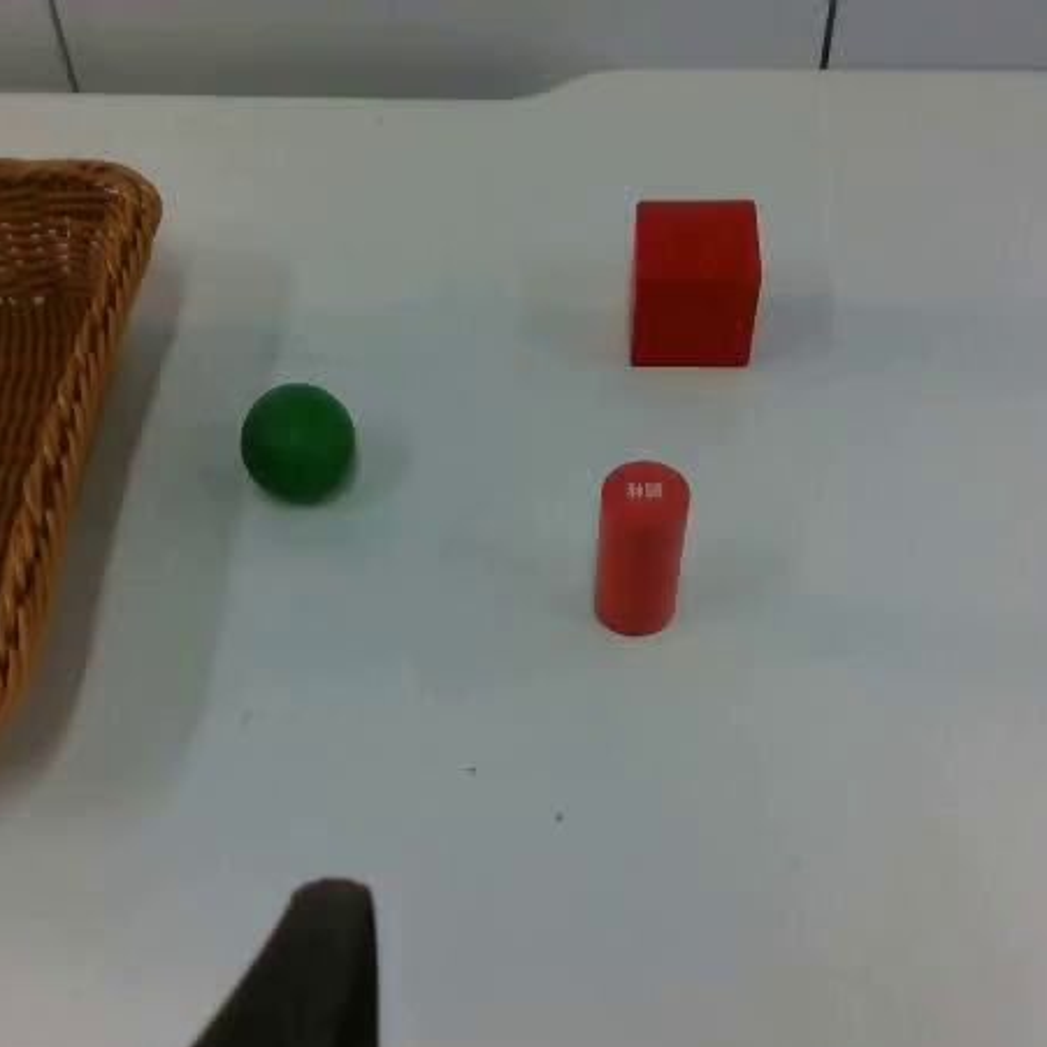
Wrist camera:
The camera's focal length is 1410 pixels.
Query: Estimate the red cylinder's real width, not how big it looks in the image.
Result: Approx. 1.2in
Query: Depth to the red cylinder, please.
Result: Approx. 17.8in
